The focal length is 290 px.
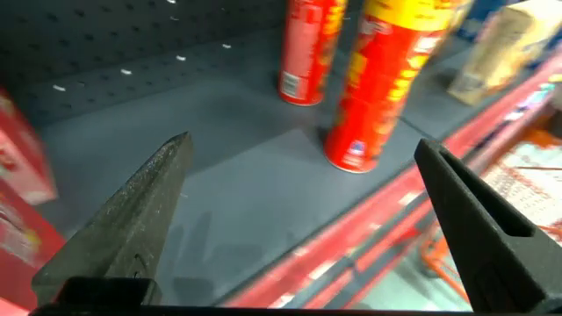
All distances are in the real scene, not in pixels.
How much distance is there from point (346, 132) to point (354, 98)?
0.040 m

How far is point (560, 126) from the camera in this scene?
0.701m

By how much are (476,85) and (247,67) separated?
371mm

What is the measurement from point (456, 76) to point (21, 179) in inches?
25.57

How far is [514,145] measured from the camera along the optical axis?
86.0cm

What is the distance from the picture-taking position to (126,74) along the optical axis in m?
0.355

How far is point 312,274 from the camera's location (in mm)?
284

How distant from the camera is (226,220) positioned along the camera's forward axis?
27.1 cm

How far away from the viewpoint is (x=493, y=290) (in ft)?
0.258

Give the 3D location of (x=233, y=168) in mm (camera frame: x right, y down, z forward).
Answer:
(-52, 8, 316)

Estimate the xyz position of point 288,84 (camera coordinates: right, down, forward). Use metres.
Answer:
(0.011, -0.106, 0.396)

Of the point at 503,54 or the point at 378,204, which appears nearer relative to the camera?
the point at 378,204

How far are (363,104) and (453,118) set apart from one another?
0.263 meters

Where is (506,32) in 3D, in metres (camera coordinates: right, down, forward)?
(0.321, -0.182, 0.403)

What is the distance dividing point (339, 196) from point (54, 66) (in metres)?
0.334

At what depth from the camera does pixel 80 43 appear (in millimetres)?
304

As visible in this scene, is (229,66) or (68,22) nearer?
(68,22)

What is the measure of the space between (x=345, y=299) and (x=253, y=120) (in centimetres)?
86.9

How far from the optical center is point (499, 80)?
1.501 ft

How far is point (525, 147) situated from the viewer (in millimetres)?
819

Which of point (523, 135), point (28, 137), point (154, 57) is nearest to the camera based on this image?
point (28, 137)

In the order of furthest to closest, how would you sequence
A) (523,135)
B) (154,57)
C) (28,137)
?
1. (523,135)
2. (154,57)
3. (28,137)
